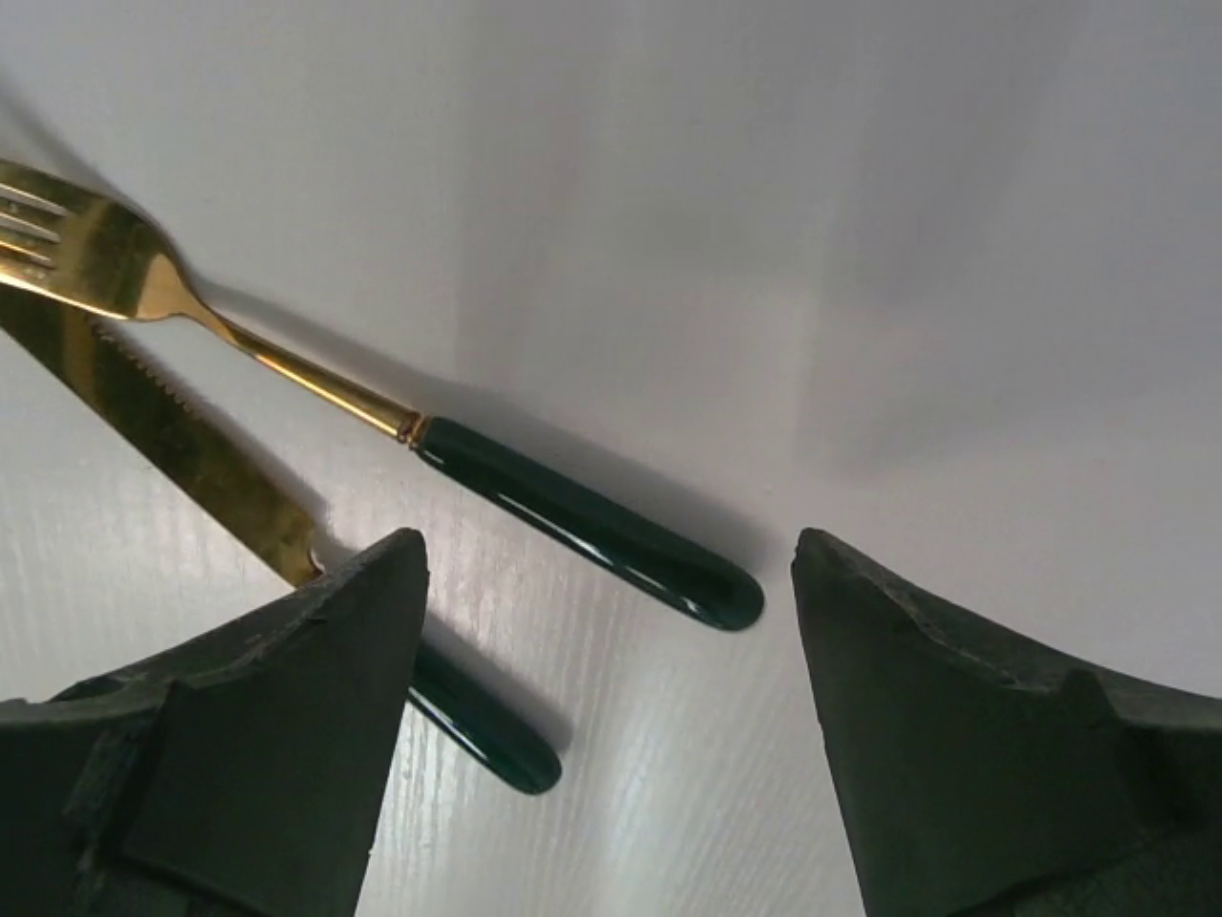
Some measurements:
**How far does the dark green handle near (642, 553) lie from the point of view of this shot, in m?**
~0.160 m

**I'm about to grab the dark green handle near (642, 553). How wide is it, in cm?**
~1.3 cm

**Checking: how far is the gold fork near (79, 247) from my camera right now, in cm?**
~13.5 cm

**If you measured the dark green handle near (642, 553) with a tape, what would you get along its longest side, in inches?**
~3.3 in

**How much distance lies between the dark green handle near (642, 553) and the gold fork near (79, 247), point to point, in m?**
~0.122 m

